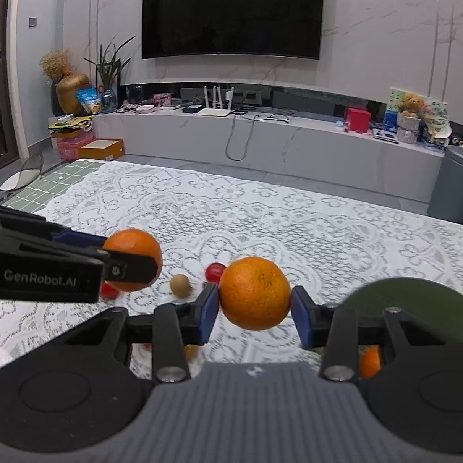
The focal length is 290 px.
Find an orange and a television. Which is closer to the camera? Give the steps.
Orange: at (254, 289), depth ≈ 13.9 cm
Television: at (197, 10), depth ≈ 139.3 cm
Compare the depths: 13.9 < 139.3
Closer to the camera: orange
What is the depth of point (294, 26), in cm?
133.1
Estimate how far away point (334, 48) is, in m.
1.408
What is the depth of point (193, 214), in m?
0.492
